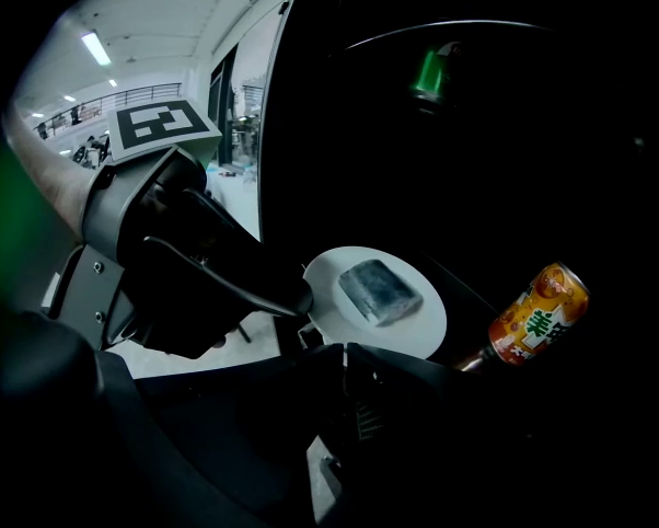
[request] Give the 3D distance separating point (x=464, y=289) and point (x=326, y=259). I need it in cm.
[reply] 23.5
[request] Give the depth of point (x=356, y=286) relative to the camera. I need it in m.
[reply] 0.148
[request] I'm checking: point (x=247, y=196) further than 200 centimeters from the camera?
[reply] no
